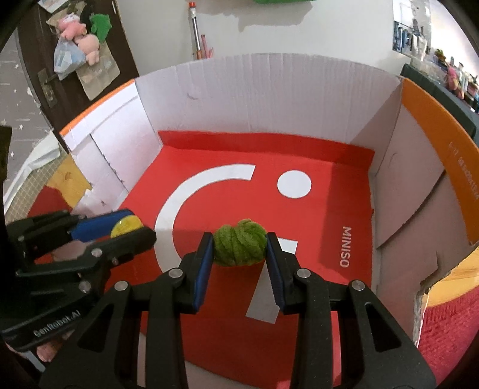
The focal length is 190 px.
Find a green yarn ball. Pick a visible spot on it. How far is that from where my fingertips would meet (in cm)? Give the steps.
Where the fingertips would meet: pixel (239, 241), depth ~ 12.9 cm
Green yarn ball: pixel (240, 245), depth ~ 10.6 cm
Forward = object depth - fingertip depth = 10.6 - 12.9 = -2.3 cm
Right of the fingertips ~ 0.0 cm
Down from the fingertips ~ -0.4 cm
Straight-line distance = sqrt(forward**2 + right**2 + down**2) = sqrt((-2.3)**2 + 0.0**2 + (-0.4)**2) = 2.3 cm
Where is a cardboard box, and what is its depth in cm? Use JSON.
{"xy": [374, 200], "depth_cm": 13.6}
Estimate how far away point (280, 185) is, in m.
0.170
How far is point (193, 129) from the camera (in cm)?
20.5
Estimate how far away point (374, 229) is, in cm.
12.2
